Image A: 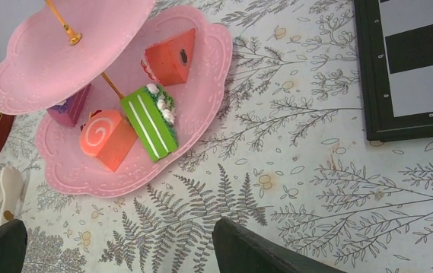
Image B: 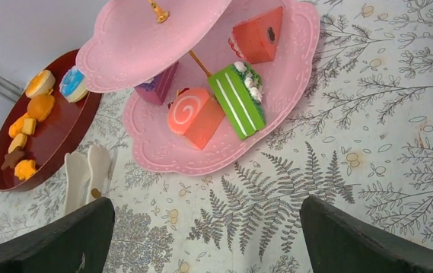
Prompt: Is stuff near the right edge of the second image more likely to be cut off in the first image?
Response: no

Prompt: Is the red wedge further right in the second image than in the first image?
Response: yes

